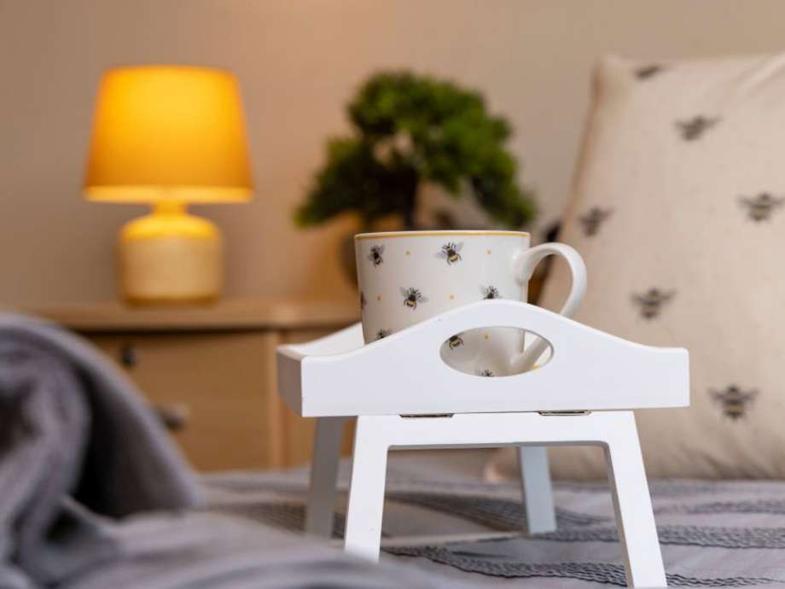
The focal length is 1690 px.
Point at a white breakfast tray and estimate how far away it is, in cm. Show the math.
Position in the image: (483, 413)
Edges: (282, 396), (688, 403)
Span in pixels = sqrt((688 - 282)^2 + (403 - 396)^2) = 406 px
Physical span: about 24.6 cm
Distance from the camera = focal length * physical span / span in pixels = 1690 * 24.6 / 406 = 102.4 cm
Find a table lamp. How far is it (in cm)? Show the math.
Position in the image: (169, 173)
Edges: (165, 66), (171, 301)
Span in pixels = sqrt((171 - 165)^2 + (301 - 66)^2) = 235 px
Physical span: about 28.8 cm
Distance from the camera = focal length * physical span / span in pixels = 1690 * 28.8 / 235 = 207.1 cm
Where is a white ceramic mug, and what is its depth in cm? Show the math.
Position in the image: (453, 283)
Edges: (357, 275), (576, 306)
Span in pixels = sqrt((576 - 357)^2 + (306 - 275)^2) = 221 px
Physical span: about 13.8 cm
Distance from the camera = focal length * physical span / span in pixels = 1690 * 13.8 / 221 = 105.5 cm
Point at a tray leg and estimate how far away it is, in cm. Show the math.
Position in the image: (634, 505)
Edges: (619, 413), (648, 586)
Span in pixels = sqrt((648 - 619)^2 + (586 - 413)^2) = 175 px
Physical span: about 10.5 cm
Distance from the camera = focal length * physical span / span in pixels = 1690 * 10.5 / 175 = 101.4 cm
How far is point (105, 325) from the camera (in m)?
2.00
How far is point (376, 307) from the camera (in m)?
1.08
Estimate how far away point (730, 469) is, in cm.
134.4
